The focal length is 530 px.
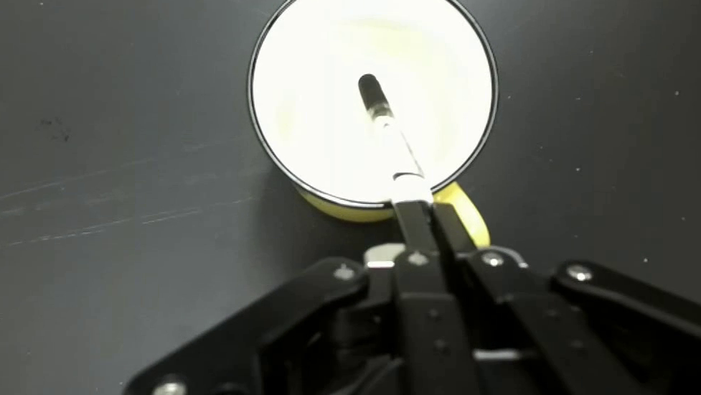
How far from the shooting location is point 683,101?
0.288 meters

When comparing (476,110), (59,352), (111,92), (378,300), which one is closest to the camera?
(378,300)

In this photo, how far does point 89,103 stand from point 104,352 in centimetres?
13.0

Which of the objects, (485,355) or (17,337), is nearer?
(485,355)

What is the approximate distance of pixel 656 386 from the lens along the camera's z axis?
10.6 cm

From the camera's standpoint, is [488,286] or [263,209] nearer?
[488,286]

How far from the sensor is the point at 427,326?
9.6cm

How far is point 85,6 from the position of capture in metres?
0.287

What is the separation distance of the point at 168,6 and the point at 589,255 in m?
0.262

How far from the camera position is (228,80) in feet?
0.927

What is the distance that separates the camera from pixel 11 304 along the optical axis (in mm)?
262

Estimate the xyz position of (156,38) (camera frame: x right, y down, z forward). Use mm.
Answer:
(-108, -88, 285)

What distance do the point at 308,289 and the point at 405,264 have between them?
1.03 inches

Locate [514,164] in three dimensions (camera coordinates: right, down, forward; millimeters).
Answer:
(86, -18, 280)

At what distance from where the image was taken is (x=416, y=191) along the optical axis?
0.165 meters

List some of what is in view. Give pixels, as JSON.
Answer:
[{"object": "pen", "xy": [378, 105]}, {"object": "yellow mug", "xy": [337, 207]}]

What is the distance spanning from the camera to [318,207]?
0.878 ft

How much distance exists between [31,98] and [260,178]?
133 millimetres
